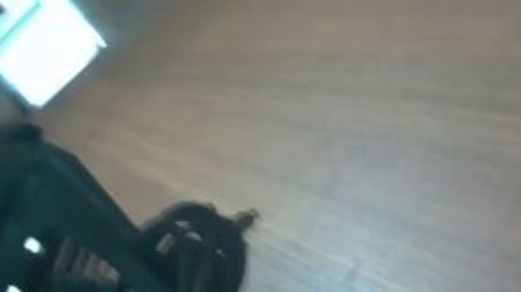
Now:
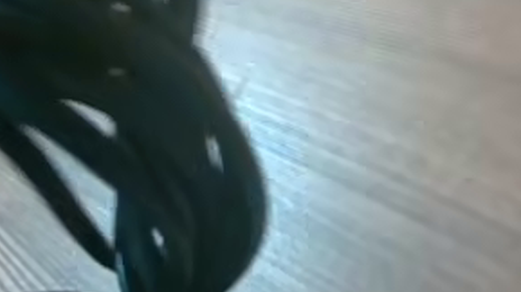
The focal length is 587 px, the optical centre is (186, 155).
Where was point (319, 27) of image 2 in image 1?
[415, 228]
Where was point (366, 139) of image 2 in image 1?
out of view
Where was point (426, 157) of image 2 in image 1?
out of view
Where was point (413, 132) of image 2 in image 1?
out of view
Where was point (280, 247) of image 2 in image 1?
out of view
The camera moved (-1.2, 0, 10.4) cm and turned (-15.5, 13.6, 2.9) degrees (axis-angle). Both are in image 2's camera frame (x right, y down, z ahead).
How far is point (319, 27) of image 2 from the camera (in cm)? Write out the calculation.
Same point in image 1: (415, 228)
Lens distortion: small
With the camera's turn undone = (415, 228) rotated by (15.5, -13.6, -2.9) degrees = (265, 60)
Shift in x = 265 - 319 = -54 px
Pixels from centre = 265 - 186 = 79 px
Depth = (focal length * move right - pixels from centre * move ahead) / shift = (587 * (-1.2) - 79 * 10.4) / (-54) = (-704.4 - 821.6) / (-54) = -1526 / (-54) = 28.3 cm
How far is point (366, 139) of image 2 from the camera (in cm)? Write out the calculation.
Same point in image 1: out of view, so can't triangulate
Depth by eye ~ 25.1 cm
